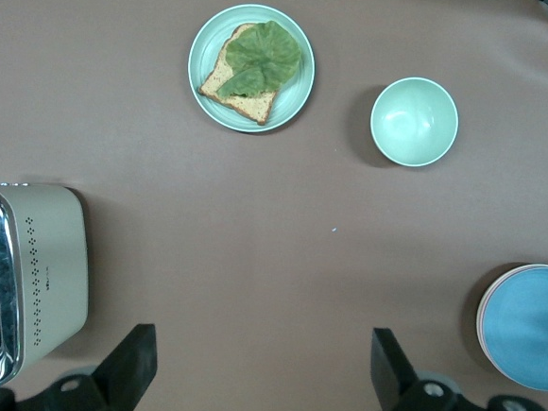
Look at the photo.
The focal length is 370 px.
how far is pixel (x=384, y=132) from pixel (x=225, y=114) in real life 0.258 metres
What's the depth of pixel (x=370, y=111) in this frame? 0.601 metres
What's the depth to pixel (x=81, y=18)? 0.601 metres
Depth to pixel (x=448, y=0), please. 0.589 metres
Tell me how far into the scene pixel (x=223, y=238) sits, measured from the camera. 0.614 metres
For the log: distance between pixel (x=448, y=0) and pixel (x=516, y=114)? 0.220 metres
